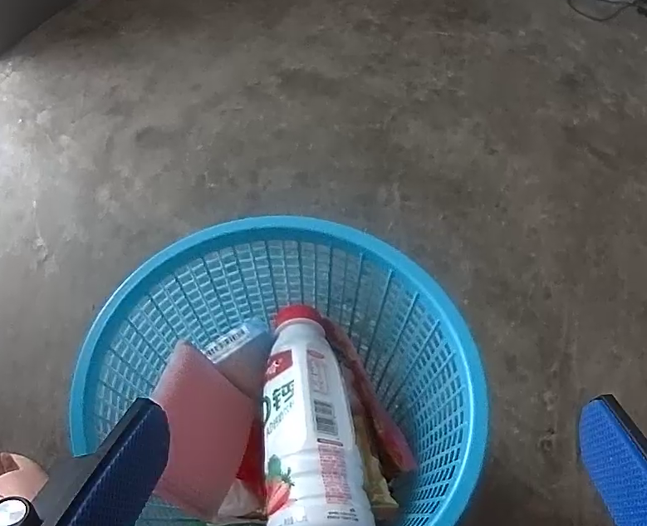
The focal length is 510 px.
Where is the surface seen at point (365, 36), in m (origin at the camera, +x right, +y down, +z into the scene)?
(0.066, -0.390, 0.817)

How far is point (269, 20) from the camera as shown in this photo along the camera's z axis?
849mm

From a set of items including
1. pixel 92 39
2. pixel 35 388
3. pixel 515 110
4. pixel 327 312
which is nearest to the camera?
pixel 327 312

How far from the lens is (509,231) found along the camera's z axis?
58.5 centimetres

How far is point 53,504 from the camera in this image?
0.073m

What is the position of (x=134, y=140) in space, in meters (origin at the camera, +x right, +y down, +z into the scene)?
(-0.274, -0.175, 0.685)

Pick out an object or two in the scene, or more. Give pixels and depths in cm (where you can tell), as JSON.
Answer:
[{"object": "white bottle", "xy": [314, 450], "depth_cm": 27.5}, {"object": "concrete floor", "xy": [364, 118], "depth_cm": 69.4}, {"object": "blue mesh basket", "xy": [451, 384]}, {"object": "pink pack", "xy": [202, 438], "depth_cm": 31.6}]

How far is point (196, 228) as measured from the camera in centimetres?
59.3

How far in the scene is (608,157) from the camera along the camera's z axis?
2.171ft

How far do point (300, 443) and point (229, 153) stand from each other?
1.529 ft

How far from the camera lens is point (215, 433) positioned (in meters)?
0.325

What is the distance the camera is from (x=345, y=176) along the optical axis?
24.97 inches

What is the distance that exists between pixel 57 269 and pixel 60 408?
0.582 ft

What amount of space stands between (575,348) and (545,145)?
316 millimetres

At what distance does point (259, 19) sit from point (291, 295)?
2.195 feet

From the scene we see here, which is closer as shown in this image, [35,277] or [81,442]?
[81,442]

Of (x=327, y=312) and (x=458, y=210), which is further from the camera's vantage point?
(x=458, y=210)

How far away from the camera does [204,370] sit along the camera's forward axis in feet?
1.117
